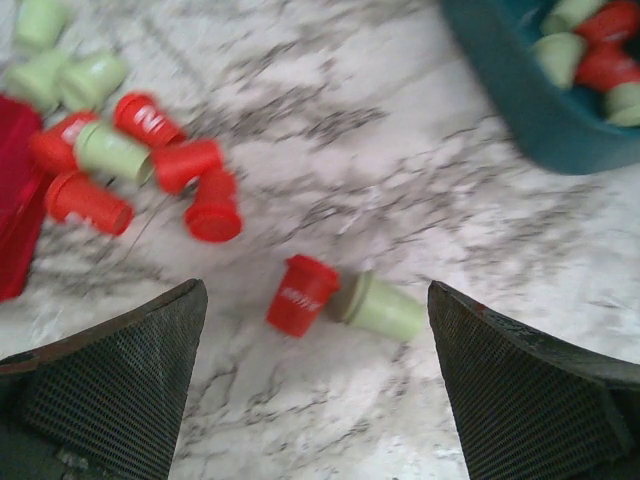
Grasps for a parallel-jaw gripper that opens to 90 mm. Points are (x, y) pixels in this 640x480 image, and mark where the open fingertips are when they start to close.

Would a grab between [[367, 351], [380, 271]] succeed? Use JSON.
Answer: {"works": true}

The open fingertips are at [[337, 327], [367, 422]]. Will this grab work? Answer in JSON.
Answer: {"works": false, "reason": "finger_hits_object"}

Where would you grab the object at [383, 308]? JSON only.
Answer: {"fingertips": [[371, 355], [386, 271]]}

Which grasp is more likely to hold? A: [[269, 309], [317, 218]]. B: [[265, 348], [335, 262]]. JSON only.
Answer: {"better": "B", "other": "finger_hits_object"}

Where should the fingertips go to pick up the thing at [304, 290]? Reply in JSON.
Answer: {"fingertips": [[277, 242], [326, 366]]}

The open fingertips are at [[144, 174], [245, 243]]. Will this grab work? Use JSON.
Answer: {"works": false, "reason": "blocked"}

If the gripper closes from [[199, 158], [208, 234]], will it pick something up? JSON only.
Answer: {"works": false, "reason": "too_narrow"}

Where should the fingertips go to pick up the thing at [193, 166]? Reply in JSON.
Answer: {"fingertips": [[162, 214], [244, 176]]}

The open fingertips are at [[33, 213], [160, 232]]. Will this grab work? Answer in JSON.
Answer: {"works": true}

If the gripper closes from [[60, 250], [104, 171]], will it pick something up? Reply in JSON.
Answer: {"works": false, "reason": "blocked"}

